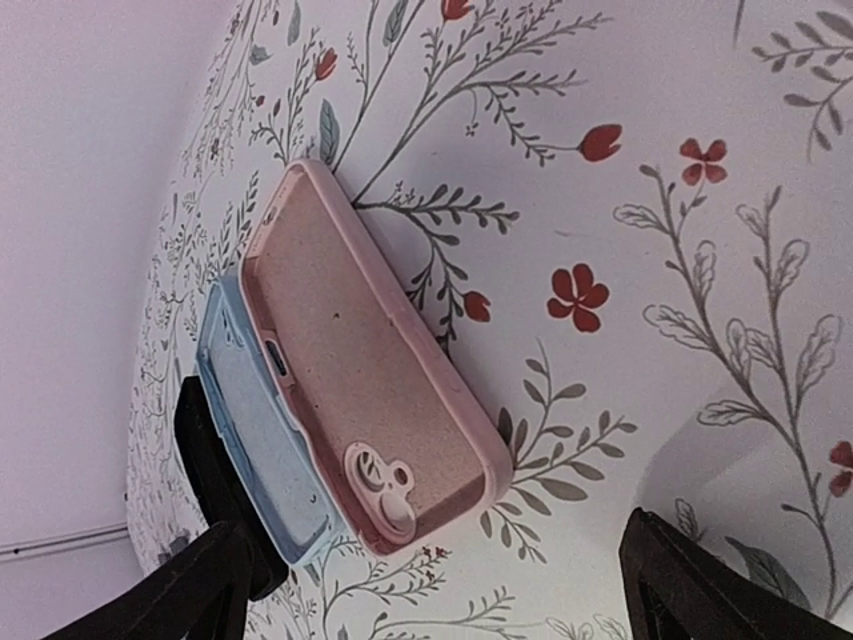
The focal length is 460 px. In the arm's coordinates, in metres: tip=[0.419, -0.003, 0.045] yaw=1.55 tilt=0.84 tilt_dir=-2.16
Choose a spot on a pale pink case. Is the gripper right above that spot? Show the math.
Pale pink case: pixel (409, 454)
Spot straight below the gripper: (523, 496)
Offset right in the picture: about -0.043 m
Offset up in the picture: about 0.005 m
Picture right, in the arm's axes = (cos(yaw), sin(yaw)) = (cos(1.55), sin(1.55)) = (0.021, 1.000)
Picture up, in the arm's axes = (-sin(yaw), cos(yaw)) = (-1.000, 0.021)
Move = offset right * picture right + offset up * picture up = -0.043 * (0.021, 1.000) + 0.005 * (-1.000, 0.021) = (-0.006, -0.043) m
Goal = tip + move = (0.419, -0.003) + (-0.006, -0.043) = (0.413, -0.046) m
Distance to move = sqrt((-0.006)^2 + (-0.043)^2) = 0.043 m
Lined up (within 0.02 m)? 0.043 >= 0.02, so no
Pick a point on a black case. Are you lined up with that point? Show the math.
Black case: pixel (223, 500)
Spot straight below the gripper: (523, 496)
Offset right in the picture: about -0.220 m
Offset up in the picture: about -0.072 m
Picture right, in the arm's axes = (cos(yaw), sin(yaw)) = (cos(1.55), sin(1.55)) = (0.021, 1.000)
Picture up, in the arm's axes = (-sin(yaw), cos(yaw)) = (-1.000, 0.021)
Move = offset right * picture right + offset up * picture up = -0.220 * (0.021, 1.000) + (-0.072) * (-1.000, 0.021) = (0.067, -0.222) m
Goal = tip + move = (0.419, -0.003) + (0.067, -0.222) = (0.486, -0.225) m
Distance to move = sqrt(0.067^2 + (-0.222)^2) = 0.232 m
Lined up (within 0.02 m)? 0.232 >= 0.02, so no
